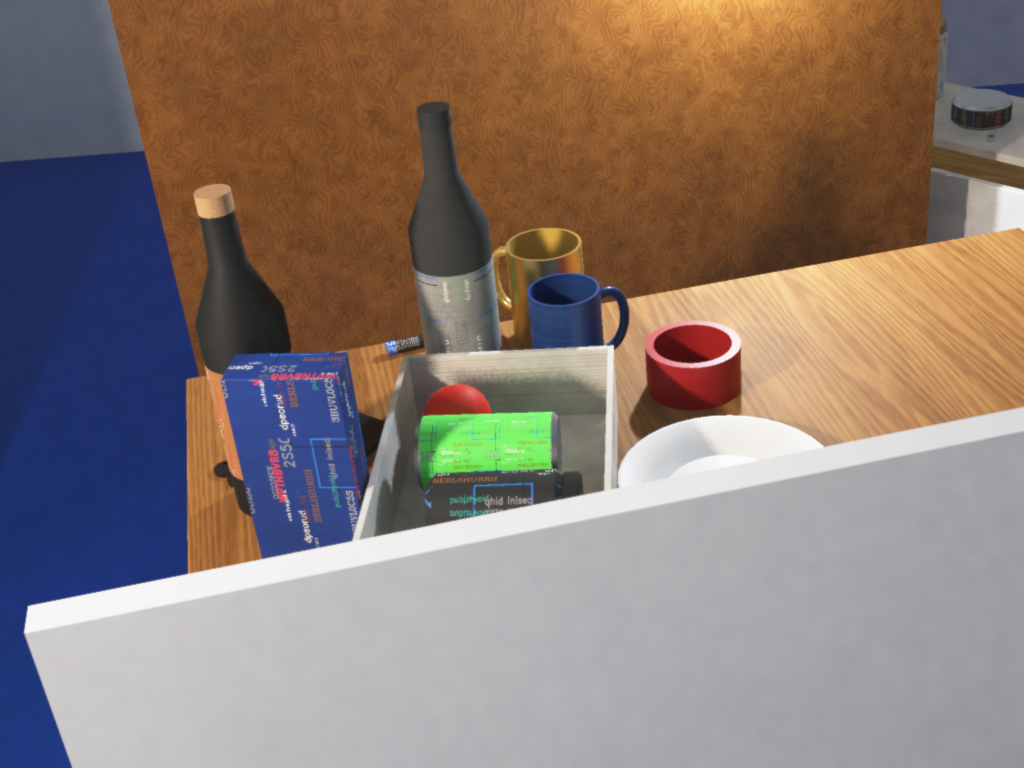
greater camera distance (the box at [298, 447], the battery at [404, 345]) - The battery.
greater camera distance (the bottle at [451, 248], the point at [760, 302]) - The point at [760, 302].
greater camera distance (the can at [486, 443], the point at [406, 314]) - The point at [406, 314].
greater camera distance (the point at [702, 371], the point at [673, 239]) - The point at [673, 239].
camera depth of the point at [658, 310] - 5.0 ft.
Distance (the bottle at [451, 248], the box at [298, 447]) - 0.9 ft.
depth reading for the point at [439, 202] - 4.2 ft.
the point at [522, 266] depth from viewpoint - 4.6 ft.
